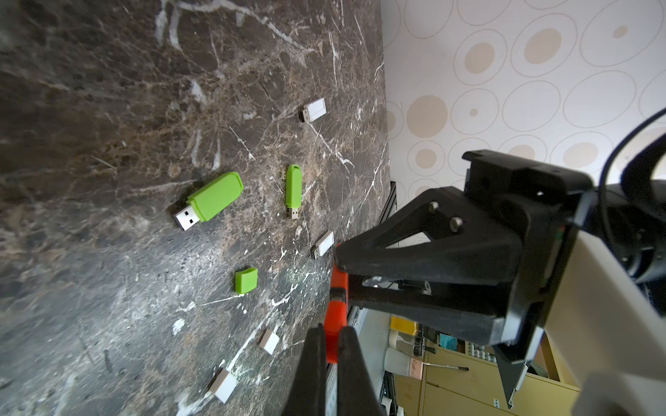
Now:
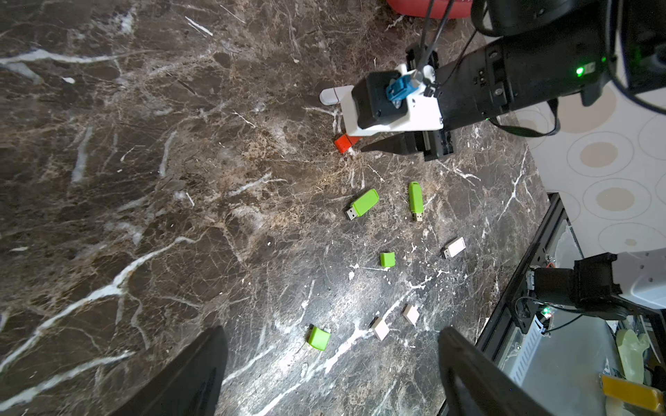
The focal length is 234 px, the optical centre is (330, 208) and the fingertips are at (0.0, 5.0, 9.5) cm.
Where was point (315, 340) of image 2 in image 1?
out of view
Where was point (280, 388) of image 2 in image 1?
out of view
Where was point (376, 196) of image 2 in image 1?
[239, 184]
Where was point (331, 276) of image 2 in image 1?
[130, 346]
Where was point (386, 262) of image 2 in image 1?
[243, 286]
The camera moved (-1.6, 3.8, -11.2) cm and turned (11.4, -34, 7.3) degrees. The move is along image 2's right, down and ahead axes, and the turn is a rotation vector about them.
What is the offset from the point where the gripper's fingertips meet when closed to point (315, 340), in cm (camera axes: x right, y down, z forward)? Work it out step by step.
Match in image 1: out of view, so can't triangulate
Depth by eye ~ 23.6 cm
Right of the camera ~ -1.5 cm
Down from the camera ~ 12.5 cm
Offset = (right, down, depth) - fingertips = (-1.5, 12.5, 23.6) - (0.0, 5.0, 9.5) = (-1.5, 7.5, 14.1) cm
If I closed now, would that point be between the fingertips? no
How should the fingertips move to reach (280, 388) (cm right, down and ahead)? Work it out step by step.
Match in image 1: out of view, so can't triangulate
Depth by eye ~ 22.0 cm
Right of the camera ~ -4.7 cm
Down from the camera ~ 15.9 cm
Offset = (right, down, depth) - fingertips = (-4.7, 15.9, 22.0) - (0.0, 5.0, 9.5) = (-4.7, 10.9, 12.5) cm
If I closed now, would that point be between the fingertips? no
